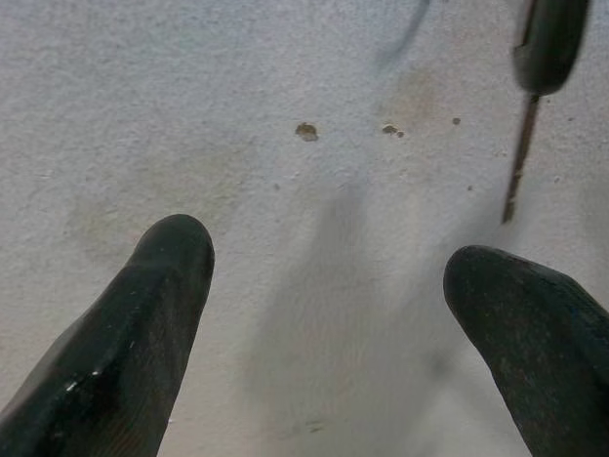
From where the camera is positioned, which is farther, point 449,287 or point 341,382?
point 341,382

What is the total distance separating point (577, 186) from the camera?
191 millimetres

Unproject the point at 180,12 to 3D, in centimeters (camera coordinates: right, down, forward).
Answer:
(-4.1, -7.2, 13.0)

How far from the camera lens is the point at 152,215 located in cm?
16.5

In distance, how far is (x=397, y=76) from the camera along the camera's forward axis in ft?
0.503

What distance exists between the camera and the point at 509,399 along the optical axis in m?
0.079

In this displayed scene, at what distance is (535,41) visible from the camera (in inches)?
4.19

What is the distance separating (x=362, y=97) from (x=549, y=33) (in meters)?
0.067

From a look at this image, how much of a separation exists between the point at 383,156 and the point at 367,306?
3.34 inches

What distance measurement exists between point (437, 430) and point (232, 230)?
8.61 inches

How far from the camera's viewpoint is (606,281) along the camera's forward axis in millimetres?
228

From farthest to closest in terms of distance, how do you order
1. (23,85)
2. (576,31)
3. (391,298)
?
1. (391,298)
2. (23,85)
3. (576,31)

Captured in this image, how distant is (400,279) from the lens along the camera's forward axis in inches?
8.14

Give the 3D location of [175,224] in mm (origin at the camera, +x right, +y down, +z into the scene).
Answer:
(-33, -1, 99)

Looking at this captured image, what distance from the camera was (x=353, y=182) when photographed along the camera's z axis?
0.174 metres

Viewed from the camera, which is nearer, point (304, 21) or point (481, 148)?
point (304, 21)

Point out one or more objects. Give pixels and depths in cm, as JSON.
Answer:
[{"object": "dangling key", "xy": [539, 54], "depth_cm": 10.7}]

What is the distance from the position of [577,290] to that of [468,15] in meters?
0.118
